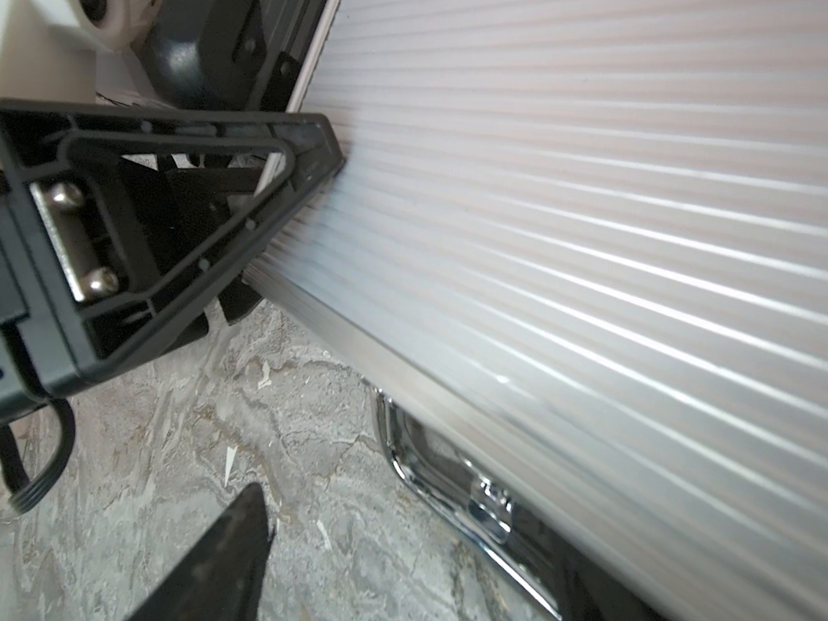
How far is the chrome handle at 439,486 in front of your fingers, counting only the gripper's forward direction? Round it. Counting only the direction the gripper points, the chrome handle at 439,486 is ahead of the jaw tips by 0.04 m.
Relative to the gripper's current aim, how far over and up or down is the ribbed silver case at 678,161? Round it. The lateral and vertical move bringing the gripper in line with the ribbed silver case at 678,161 is 0.04 m right and 0.07 m up.
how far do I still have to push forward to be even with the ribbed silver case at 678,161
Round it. Depth-wise, along the approach, the ribbed silver case at 678,161 lies in front of the fingers by 0.01 m.
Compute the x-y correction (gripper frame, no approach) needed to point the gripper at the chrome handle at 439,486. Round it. To line the gripper up with the chrome handle at 439,486 in its own frame, it should move 0.01 m right and 0.04 m down.
